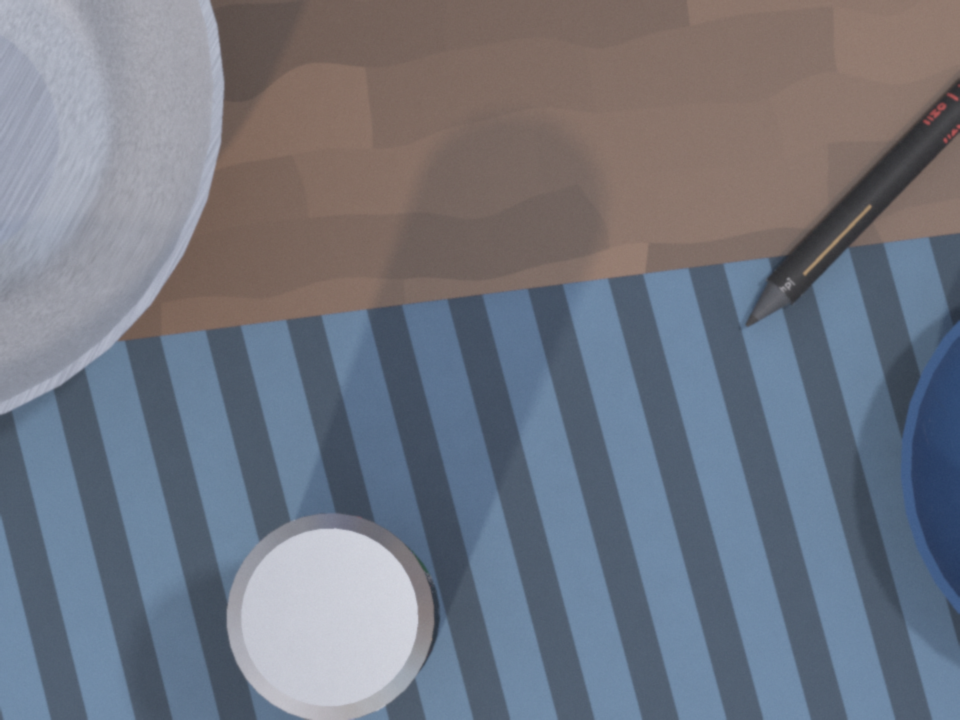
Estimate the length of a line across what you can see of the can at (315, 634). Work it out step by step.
Actual span ≈ 5.3 cm
Edges: (265, 698), (395, 536)
Apparent span = √((395 - 265)² + (698 - 536)²) = 208 px
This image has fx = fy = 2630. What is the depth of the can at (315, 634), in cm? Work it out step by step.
Distance from the camera = focal length · actual span / apparent span = 2630 · 5.3 / 208 = 67.0 cm
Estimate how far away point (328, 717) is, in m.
0.668
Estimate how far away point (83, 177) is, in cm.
80.6
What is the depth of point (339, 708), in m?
0.666
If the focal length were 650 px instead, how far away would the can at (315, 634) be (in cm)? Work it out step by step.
Distance from the camera = focal length · actual span / apparent span = 650 · 5.3 / 208 = 16.6 cm
